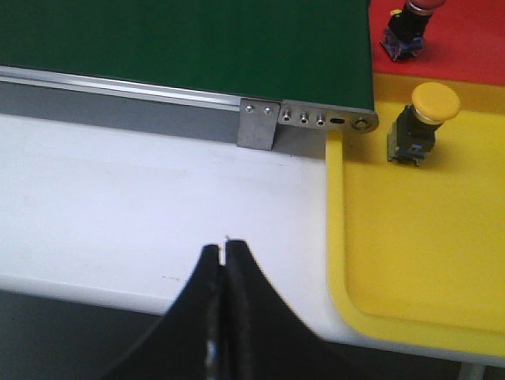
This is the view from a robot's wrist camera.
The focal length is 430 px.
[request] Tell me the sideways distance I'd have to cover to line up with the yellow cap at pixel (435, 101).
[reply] Right 16.6 centimetres.
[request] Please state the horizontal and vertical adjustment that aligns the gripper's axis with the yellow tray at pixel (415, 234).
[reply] Right 15.9 centimetres / down 11.6 centimetres.
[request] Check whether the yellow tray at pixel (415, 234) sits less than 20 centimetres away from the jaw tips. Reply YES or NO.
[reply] NO.
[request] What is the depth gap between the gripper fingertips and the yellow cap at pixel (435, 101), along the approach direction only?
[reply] 24.3 centimetres.
